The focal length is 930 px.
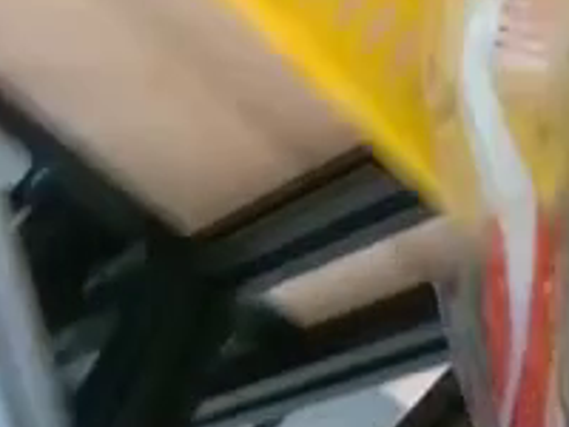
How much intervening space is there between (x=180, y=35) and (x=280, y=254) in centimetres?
7.0

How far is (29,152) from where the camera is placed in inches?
11.69

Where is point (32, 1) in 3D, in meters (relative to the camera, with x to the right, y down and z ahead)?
(-0.064, -0.055, 0.266)

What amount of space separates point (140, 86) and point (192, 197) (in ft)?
0.145

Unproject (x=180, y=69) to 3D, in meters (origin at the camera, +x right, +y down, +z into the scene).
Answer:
(-0.027, -0.039, 0.267)

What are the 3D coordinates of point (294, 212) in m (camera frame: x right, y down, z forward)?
(0.004, 0.000, 0.277)

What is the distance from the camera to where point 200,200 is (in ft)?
1.007

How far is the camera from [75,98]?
0.290 metres

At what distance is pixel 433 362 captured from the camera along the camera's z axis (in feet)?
0.955

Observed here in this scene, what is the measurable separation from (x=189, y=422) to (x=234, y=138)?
0.277ft

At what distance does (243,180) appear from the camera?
293 millimetres

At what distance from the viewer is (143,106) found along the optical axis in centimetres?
28.2

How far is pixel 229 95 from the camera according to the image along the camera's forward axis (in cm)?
26.8

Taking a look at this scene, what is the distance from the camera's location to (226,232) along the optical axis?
0.305 m

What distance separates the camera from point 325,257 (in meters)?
0.278
